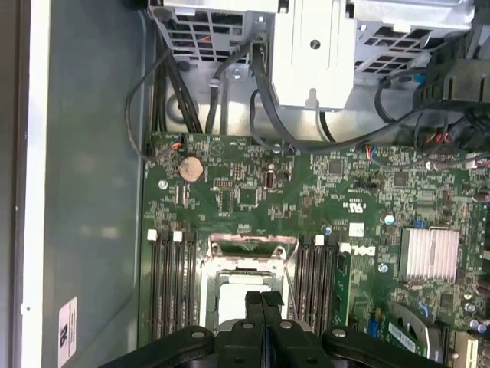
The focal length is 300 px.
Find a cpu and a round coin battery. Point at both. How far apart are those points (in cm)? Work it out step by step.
Cpu: pixel (233, 295), depth ≈ 25.8 cm
Round coin battery: pixel (189, 168), depth ≈ 25.5 cm
Offset across the image ≈ 11.4 cm
Depth offset = 25.8 - 25.5 = 0.3 cm
Straight-line distance = sqrt(offset across the image^2 + depth offset^2) = sqrt(11.4^2 + 0.3^2) = 11.4 cm
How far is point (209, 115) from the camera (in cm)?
27.1
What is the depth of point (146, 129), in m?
0.265
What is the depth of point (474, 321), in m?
0.272
